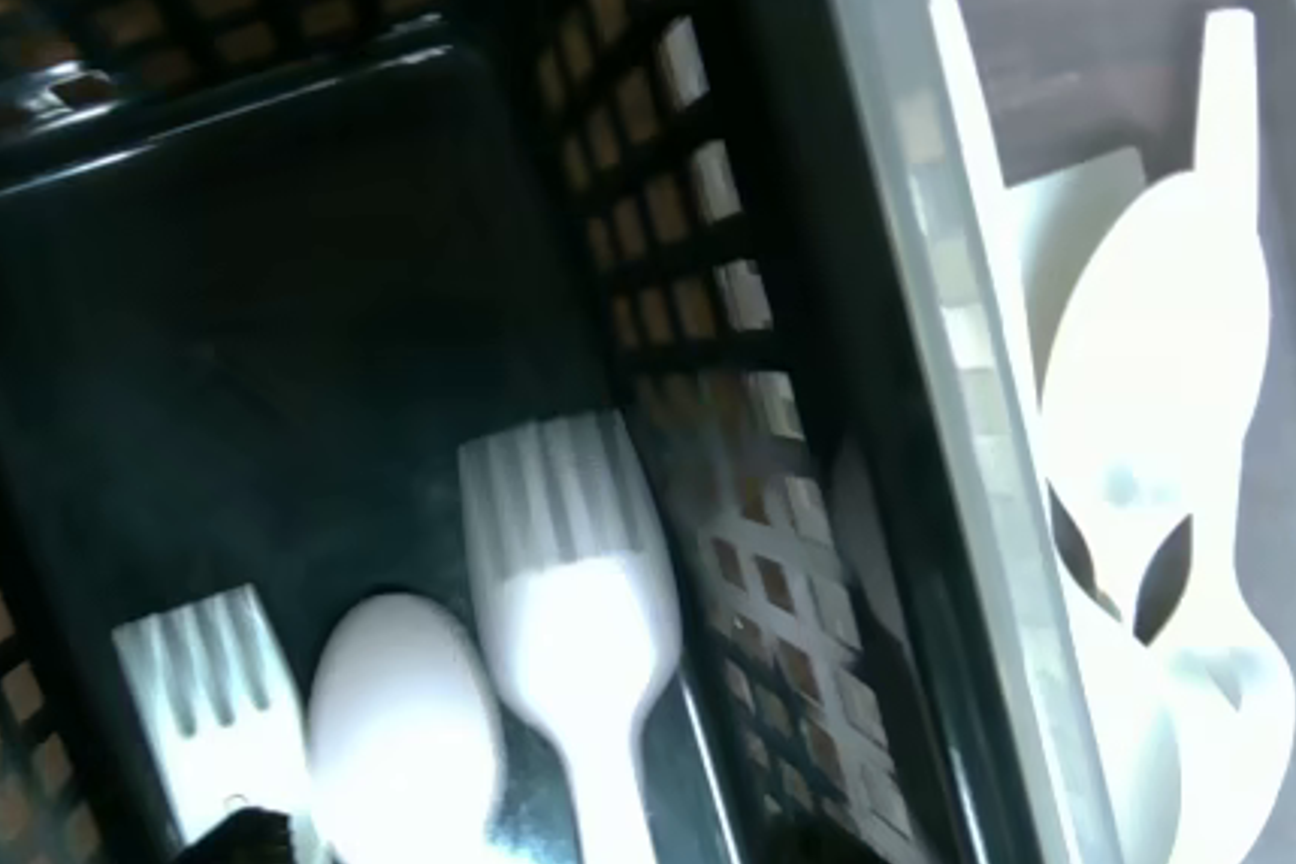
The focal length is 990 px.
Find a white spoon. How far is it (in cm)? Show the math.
Location: (400, 699)
Endpoints: (318, 826), (484, 826)
Apparent size = 484 - 318 = 166 px
Physical size: about 2.8 cm
Depth = focal length * physical size / apparent size = 990 * 2.8 / 166 = 16.7 cm
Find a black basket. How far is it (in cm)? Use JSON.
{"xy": [64, 267], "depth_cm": 15.9}
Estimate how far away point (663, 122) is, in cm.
11.0
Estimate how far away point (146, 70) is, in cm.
14.2
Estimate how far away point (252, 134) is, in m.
0.159
